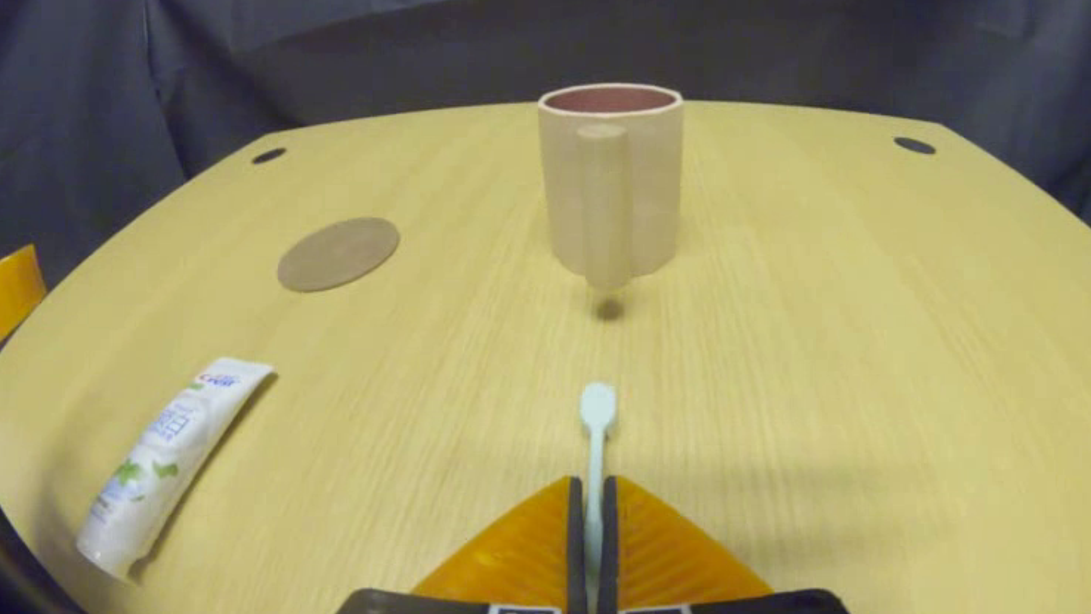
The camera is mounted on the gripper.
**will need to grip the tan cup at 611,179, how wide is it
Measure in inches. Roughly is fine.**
3 in.

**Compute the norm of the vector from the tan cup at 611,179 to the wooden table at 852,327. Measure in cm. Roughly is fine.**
14 cm.

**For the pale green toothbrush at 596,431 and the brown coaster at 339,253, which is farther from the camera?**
The brown coaster.

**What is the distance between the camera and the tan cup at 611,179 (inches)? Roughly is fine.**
7 in.

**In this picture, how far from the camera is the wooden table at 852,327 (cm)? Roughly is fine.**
21 cm.

